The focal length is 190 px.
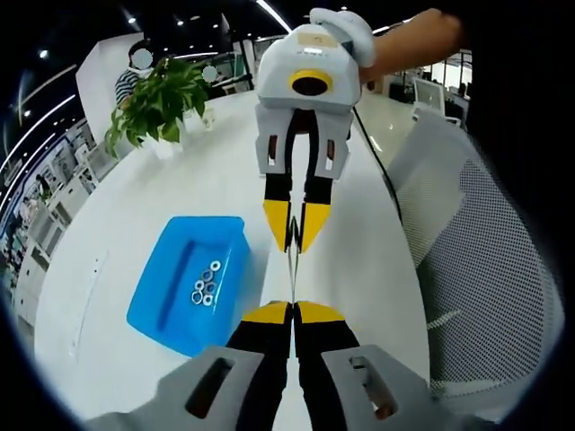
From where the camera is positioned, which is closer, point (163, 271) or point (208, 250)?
point (163, 271)

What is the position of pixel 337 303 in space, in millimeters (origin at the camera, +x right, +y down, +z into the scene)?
(51, 97, 192)

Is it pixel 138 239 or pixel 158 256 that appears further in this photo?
pixel 138 239

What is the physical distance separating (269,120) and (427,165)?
266 mm

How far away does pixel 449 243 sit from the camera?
0.642 ft

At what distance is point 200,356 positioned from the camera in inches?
1.89

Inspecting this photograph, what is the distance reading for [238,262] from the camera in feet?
0.71

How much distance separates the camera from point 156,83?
0.35m

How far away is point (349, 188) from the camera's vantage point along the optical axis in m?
0.32

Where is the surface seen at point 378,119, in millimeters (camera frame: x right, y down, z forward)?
(1490, -1664, 2711)

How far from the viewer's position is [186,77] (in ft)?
1.23

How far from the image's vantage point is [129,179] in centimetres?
50.6

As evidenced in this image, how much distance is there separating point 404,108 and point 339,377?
4.99 metres

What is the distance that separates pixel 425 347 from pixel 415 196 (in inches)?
9.41

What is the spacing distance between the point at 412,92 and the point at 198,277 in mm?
5541

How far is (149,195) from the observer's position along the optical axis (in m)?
0.40

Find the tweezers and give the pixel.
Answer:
(292, 270)

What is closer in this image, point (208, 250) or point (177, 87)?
point (208, 250)
